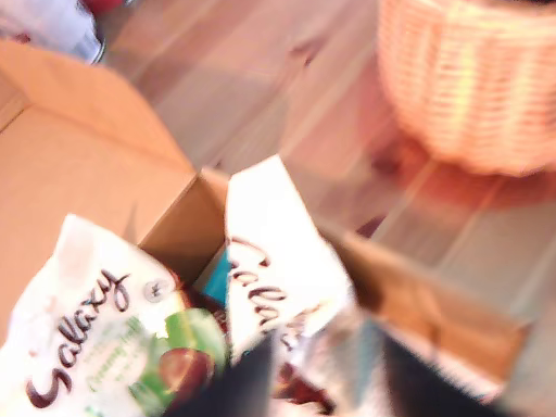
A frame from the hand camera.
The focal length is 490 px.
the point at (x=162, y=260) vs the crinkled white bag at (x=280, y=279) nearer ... The crinkled white bag at (x=280, y=279).
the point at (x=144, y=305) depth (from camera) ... 0.274 m.
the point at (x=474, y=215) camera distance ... 0.303 m.
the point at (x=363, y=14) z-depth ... 0.428 m.
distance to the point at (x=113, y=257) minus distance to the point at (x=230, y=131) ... -0.129 m.
